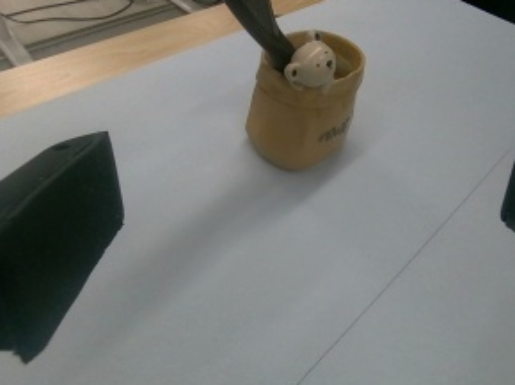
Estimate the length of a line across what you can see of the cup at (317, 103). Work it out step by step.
Actual span ≈ 7.4 cm
Edge pixels: (254, 87), (353, 112)
Span in pixels = √((353 − 254)² + (112 − 87)²) = 102 px
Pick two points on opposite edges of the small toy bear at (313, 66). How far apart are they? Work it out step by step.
Actual span ≈ 3.0 cm
Edge pixels: (299, 89), (328, 46)
Span in pixels = √((328 − 299)² + (89 − 46)²) = 52 px
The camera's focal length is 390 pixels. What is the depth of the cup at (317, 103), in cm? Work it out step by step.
Distance = focal length × actual span ÷ span in pixels = 390 × 7.4 ÷ 102 = 28.3 cm
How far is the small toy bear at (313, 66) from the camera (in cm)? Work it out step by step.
Distance = focal length × actual span ÷ span in pixels = 390 × 3.0 ÷ 52 = 22.5 cm
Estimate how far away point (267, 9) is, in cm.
21.5
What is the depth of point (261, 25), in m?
0.198
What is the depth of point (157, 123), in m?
0.321
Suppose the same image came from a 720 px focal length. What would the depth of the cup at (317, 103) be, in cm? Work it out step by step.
Distance = focal length × actual span ÷ span in pixels = 720 × 7.4 ÷ 102 = 52.2 cm
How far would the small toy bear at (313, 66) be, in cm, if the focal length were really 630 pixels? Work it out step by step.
Distance = focal length × actual span ÷ span in pixels = 630 × 3.0 ÷ 52 = 36.3 cm
